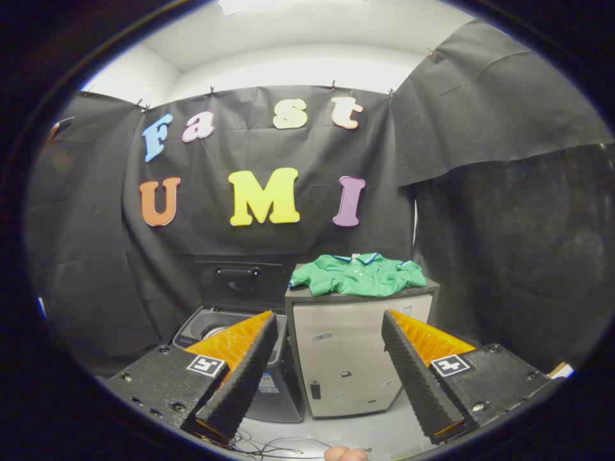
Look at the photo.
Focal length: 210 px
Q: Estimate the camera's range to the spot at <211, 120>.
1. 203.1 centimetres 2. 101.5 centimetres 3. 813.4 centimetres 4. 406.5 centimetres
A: 2
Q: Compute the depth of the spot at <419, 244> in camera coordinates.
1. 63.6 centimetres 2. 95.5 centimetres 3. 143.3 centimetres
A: 2
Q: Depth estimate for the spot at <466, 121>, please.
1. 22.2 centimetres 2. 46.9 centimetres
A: 2
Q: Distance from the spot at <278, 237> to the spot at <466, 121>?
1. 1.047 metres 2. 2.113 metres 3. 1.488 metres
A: 1
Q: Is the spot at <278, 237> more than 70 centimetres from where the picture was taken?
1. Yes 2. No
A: 1
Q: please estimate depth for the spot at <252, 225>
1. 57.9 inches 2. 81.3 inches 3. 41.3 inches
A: 3
